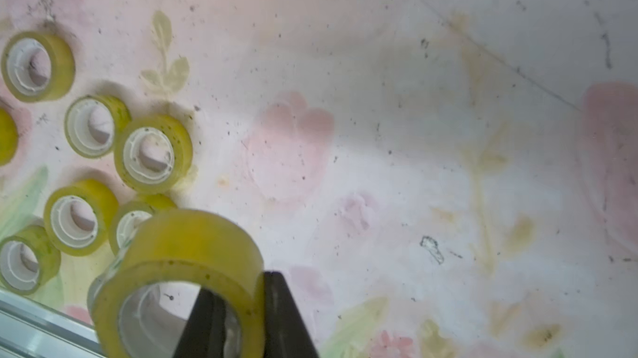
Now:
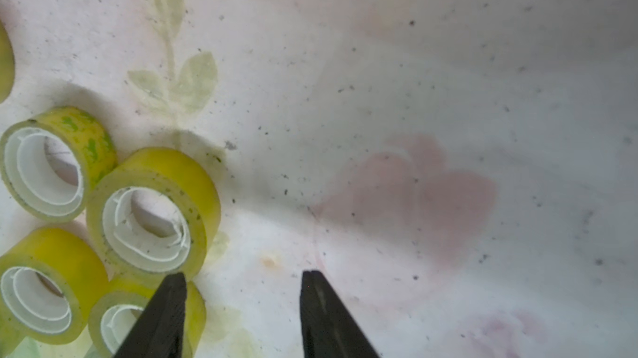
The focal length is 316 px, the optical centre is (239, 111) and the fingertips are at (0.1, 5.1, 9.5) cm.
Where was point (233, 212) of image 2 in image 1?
[199, 150]
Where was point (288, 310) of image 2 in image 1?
[236, 214]
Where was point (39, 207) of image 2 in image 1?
[85, 151]
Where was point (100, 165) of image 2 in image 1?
[123, 123]
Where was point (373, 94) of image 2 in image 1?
[267, 72]
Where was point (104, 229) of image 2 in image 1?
[124, 160]
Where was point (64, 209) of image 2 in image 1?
[100, 151]
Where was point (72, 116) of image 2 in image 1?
[108, 96]
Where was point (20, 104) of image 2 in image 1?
[75, 96]
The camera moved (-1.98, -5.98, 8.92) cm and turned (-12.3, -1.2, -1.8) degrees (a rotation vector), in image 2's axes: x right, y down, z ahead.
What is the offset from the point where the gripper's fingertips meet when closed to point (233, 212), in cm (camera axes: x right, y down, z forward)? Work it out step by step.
Same point in image 1: (199, 150)
Lens distortion: small
With the camera's turn undone = (199, 150) rotated by (12.3, 1.2, 1.8) degrees = (206, 81)
Parallax in y = 81 - 212 = -131 px
Pixels from centre = 81 - 111 = -30 px
Depth = (focal length · move down - pixels from centre · move ahead) / parallax = (316 · (-5.98) - (-30) · 8.92) / (-131) = (-1889.68 - (-267.6)) / (-131) = -1622.08 / (-131) = 12.4 cm
Right of the camera ≈ -0.2 cm
Down from the camera ≈ 3.7 cm
From the fingertips = (right, down, depth) - fingertips = (-0.2, 3.7, 12.4) - (0.1, 5.1, 9.5) = (-0.3, -1.4, 2.9) cm
If I closed now, would that point be between the fingertips? no
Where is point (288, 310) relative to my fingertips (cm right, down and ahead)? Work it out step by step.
Same point in image 1: (236, 214)
Lens distortion: small
With the camera's turn undone = (236, 214) rotated by (12.3, 1.2, 1.8) degrees = (241, 143)
Parallax in y = 143 - 310 = -167 px
Pixels from centre = 143 - 111 = 32 px
Depth = (focal length · move down - pixels from centre · move ahead) / parallax = (316 · (-5.98) - 32 · 8.92) / (-167) = (-1889.68 - 285.44) / (-167) = -2175.12 / (-167) = 13.0 cm
Right of the camera ≈ 2.1 cm
Down from the camera ≈ 7.6 cm
From the fingertips = (right, down, depth) - fingertips = (2.1, 7.6, 13.0) - (0.1, 5.1, 9.5) = (2.0, 2.5, 3.5) cm
If I closed now, would that point be between the fingertips? no
